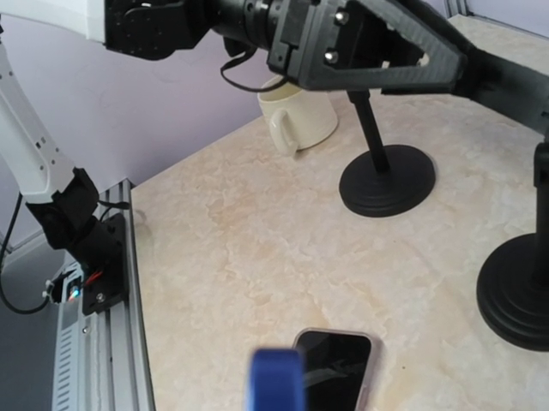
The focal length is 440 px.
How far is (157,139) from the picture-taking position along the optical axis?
783 millimetres

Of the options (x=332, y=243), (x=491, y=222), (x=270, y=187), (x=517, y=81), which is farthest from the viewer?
(x=270, y=187)

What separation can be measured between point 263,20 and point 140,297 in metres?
0.393

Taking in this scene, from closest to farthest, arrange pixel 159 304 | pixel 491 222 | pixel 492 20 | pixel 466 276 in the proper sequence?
pixel 466 276 → pixel 491 222 → pixel 159 304 → pixel 492 20

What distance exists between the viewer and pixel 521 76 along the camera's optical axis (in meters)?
0.195

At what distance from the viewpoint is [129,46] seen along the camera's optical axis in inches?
12.16

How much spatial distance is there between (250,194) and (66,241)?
0.254m

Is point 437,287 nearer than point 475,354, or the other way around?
point 475,354

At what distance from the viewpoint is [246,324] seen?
435 mm

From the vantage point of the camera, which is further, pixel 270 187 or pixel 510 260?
pixel 270 187

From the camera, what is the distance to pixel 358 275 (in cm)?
42.4

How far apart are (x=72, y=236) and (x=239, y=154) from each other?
0.287 metres

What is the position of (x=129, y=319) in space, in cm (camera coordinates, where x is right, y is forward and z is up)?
(-17.4, 51.5, -14.0)

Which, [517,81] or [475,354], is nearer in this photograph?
[517,81]

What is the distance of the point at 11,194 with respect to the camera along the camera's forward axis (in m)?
0.734

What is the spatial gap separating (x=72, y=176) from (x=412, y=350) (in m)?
0.438

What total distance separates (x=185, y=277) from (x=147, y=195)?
0.244 metres

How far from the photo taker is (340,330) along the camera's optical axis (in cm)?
37.7

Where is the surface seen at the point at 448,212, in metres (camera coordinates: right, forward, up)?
(0.185, 0.436, -0.007)

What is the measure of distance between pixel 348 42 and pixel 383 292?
0.841 ft

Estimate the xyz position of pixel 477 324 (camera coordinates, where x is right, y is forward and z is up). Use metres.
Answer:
(0.171, 0.335, -0.098)

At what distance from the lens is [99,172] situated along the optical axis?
0.783 m

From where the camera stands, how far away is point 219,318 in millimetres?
456
